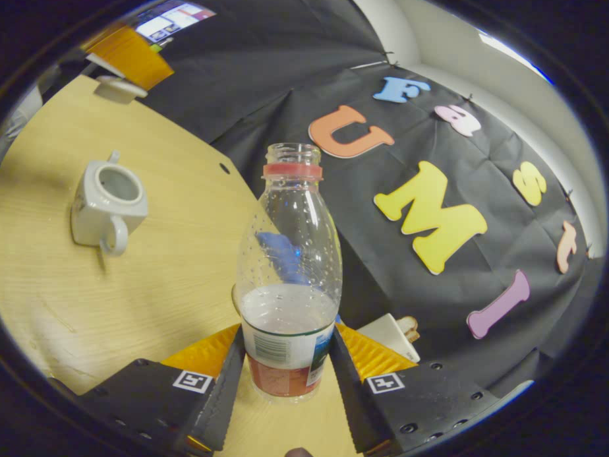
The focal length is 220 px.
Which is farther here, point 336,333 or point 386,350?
point 336,333

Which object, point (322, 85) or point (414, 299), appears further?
point (322, 85)

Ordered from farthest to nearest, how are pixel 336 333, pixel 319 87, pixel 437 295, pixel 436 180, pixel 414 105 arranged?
pixel 319 87 > pixel 414 105 > pixel 436 180 > pixel 437 295 > pixel 336 333

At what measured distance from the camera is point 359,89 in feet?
3.14

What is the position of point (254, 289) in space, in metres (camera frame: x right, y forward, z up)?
(-0.024, 0.097, -0.034)

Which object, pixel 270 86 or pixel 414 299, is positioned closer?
pixel 414 299

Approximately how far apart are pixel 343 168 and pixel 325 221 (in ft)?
2.48

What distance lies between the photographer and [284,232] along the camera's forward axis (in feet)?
0.32

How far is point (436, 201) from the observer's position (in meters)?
0.66

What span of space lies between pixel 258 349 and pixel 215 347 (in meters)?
0.03

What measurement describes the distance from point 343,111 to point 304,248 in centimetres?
107.1

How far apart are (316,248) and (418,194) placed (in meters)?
0.73

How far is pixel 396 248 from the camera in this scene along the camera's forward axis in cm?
64.9

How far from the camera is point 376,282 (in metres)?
0.63

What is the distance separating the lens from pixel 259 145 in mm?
937

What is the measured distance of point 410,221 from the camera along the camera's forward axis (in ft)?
2.18

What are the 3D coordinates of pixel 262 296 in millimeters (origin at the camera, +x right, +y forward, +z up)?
(-20, 96, -37)

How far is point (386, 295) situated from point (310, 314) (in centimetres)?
60.9

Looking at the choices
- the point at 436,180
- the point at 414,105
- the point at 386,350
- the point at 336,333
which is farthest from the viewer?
the point at 414,105

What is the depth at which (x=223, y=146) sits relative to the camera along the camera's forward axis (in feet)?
3.27

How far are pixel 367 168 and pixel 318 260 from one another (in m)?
0.77

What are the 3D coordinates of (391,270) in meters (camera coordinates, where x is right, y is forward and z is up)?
(0.282, 0.631, -0.152)

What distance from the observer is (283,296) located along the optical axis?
0.309 ft
